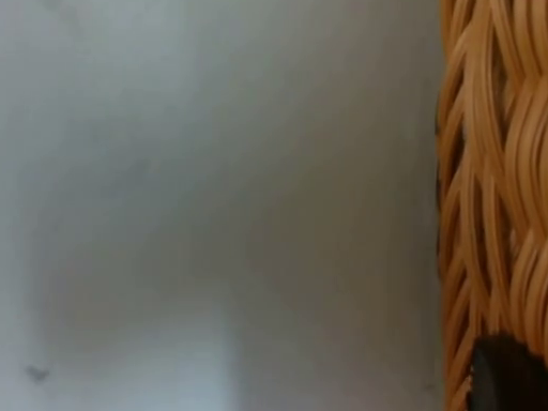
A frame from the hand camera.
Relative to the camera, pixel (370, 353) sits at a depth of 139 millimetres.
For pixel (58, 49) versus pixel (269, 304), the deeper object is pixel (269, 304).
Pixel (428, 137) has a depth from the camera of 136 millimetres.
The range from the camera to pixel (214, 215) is 119 millimetres.
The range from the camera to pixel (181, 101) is 114 millimetres.
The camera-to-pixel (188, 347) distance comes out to 120 millimetres.
